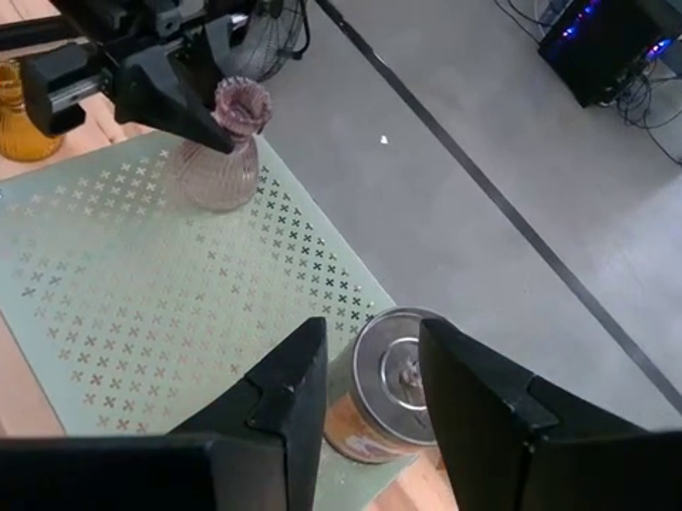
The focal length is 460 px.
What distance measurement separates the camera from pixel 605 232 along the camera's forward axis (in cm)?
202.4

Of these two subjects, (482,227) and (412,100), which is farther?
(412,100)

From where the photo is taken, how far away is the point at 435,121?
2049mm

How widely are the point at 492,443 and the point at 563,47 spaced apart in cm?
292.1

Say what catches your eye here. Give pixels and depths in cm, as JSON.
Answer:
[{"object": "silver holder", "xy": [388, 386], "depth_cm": 23.9}, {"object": "pink holder", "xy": [219, 180], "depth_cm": 33.0}]

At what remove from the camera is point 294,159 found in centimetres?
170.9

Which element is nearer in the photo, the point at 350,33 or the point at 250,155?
the point at 250,155

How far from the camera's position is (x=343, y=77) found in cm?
200.9

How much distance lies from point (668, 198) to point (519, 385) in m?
2.751

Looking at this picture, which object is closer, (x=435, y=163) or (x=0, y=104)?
(x=0, y=104)

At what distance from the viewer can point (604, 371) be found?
1661 millimetres

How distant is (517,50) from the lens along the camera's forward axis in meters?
2.536

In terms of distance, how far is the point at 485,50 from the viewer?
2440mm

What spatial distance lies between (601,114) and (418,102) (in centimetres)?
112.7

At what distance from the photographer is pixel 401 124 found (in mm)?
1974

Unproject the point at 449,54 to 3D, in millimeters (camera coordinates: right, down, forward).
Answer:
(551, -1020, 2331)

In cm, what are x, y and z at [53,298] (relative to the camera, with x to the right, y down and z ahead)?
(-18.3, 2.8, 28.9)

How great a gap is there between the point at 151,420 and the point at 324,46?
6.839ft
